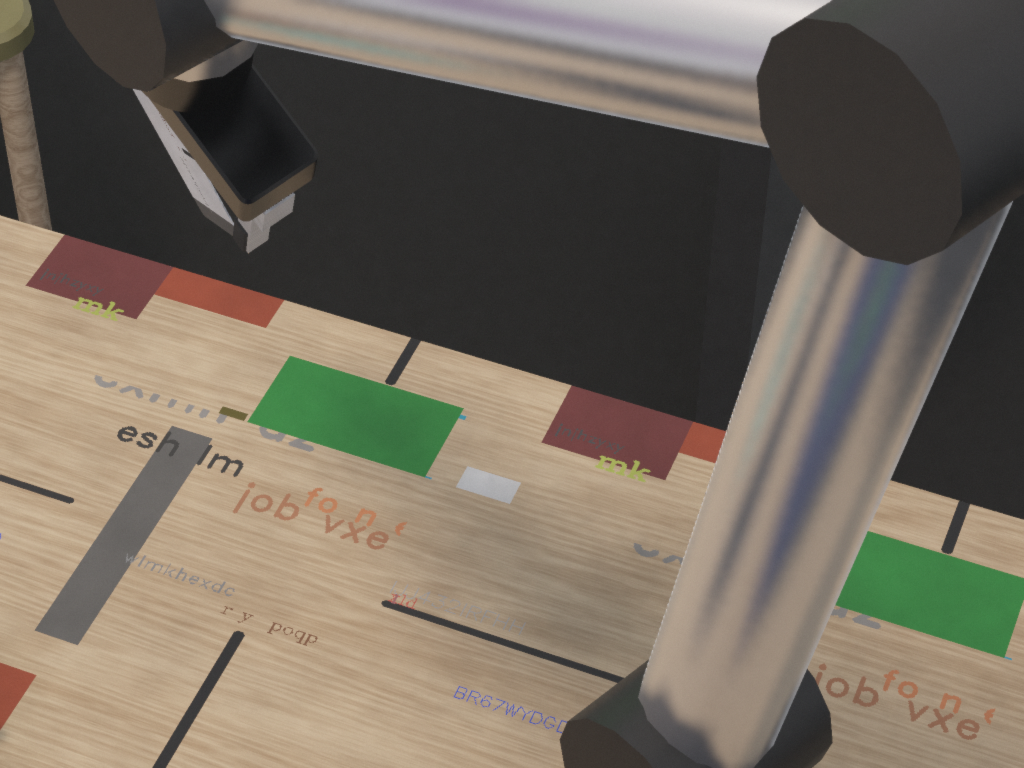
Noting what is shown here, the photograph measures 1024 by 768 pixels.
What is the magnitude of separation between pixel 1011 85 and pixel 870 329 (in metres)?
0.126

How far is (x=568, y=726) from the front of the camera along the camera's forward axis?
3.849 ft

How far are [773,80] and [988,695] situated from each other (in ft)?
2.024

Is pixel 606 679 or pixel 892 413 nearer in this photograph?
pixel 892 413

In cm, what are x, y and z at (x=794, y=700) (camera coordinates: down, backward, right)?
(14.5, -116.6, 13.0)

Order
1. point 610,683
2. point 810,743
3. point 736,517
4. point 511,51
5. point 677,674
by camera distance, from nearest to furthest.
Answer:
point 511,51, point 736,517, point 677,674, point 810,743, point 610,683

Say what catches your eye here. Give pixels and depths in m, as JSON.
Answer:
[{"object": "card", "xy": [188, 169], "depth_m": 1.304}]

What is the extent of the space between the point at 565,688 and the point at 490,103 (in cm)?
151.4

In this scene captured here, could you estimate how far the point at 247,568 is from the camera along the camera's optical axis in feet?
4.606

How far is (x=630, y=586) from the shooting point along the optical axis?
1398mm

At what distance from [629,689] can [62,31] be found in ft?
6.137

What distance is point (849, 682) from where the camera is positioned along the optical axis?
4.445 ft

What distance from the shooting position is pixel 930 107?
2.519ft

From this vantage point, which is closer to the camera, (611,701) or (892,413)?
(892,413)

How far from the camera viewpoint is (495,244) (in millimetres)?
2634

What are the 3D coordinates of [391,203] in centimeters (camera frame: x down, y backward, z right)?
(-19.0, -267.5, -12.7)

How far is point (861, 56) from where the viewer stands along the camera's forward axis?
2.559ft

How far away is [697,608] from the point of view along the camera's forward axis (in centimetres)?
105.8
